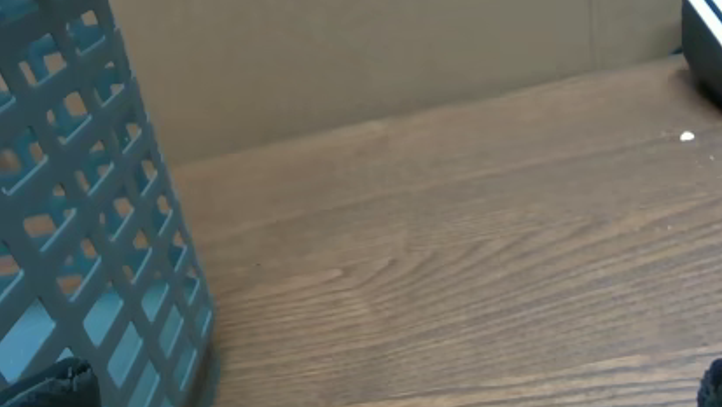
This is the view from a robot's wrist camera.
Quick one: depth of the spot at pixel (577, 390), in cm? Approx. 27.7 cm
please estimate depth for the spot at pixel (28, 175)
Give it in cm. Approx. 19.5 cm
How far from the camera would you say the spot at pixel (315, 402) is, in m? Approx. 0.317 m
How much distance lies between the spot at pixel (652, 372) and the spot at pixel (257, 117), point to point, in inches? Approx. 19.6 in
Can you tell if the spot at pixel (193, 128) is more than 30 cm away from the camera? Yes
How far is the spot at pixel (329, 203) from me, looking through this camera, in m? Approx. 0.500 m
